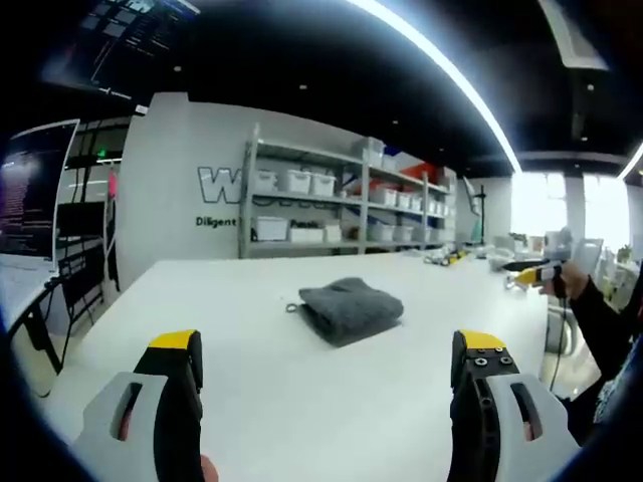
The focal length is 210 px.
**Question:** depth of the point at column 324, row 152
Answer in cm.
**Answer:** Roughly 246.7 cm from the viewpoint.

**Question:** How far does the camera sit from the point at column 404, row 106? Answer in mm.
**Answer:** Maybe 2631 mm.

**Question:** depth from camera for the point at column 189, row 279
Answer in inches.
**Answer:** Around 24.5 in.

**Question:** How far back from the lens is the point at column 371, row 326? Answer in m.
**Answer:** Estimated at 0.386 m.

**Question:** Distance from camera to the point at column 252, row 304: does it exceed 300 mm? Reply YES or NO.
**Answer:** YES.

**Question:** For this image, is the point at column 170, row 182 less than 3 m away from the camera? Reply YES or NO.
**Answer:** YES.

